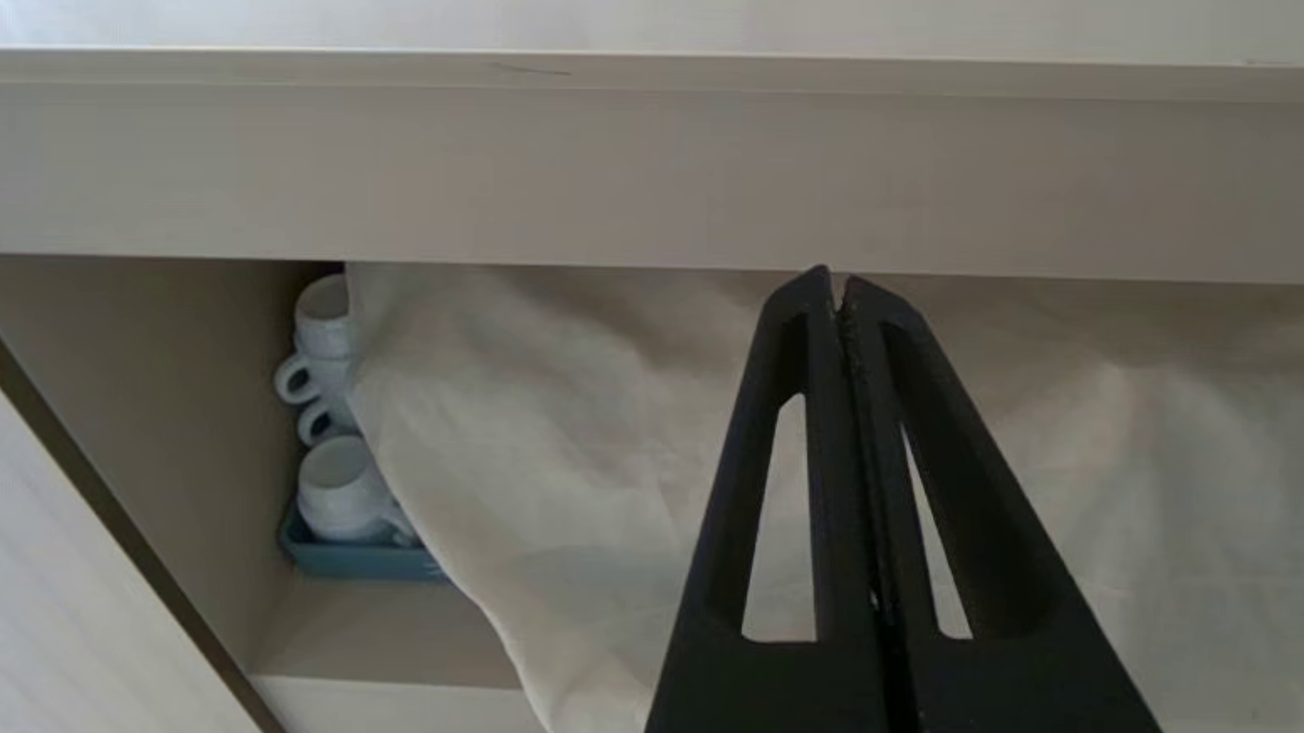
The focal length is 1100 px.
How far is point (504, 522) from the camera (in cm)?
73.2
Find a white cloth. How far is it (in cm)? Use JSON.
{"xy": [1200, 408], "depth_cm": 65.4}
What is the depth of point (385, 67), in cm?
39.3
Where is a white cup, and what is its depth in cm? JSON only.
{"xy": [349, 509], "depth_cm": 77.5}
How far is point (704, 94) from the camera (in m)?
0.393
